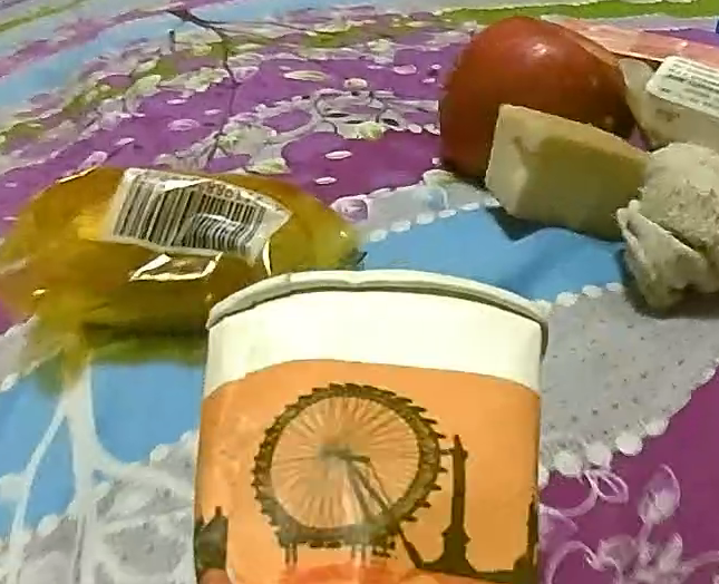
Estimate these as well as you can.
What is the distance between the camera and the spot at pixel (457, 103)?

About 24.5 cm.

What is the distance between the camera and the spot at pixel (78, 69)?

About 46.5 cm.

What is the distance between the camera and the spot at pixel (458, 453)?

About 7.6 cm.

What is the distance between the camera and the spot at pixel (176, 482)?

About 15.2 cm.

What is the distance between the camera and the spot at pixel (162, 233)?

About 18.9 cm.

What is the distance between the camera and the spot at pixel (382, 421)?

About 7.8 cm.

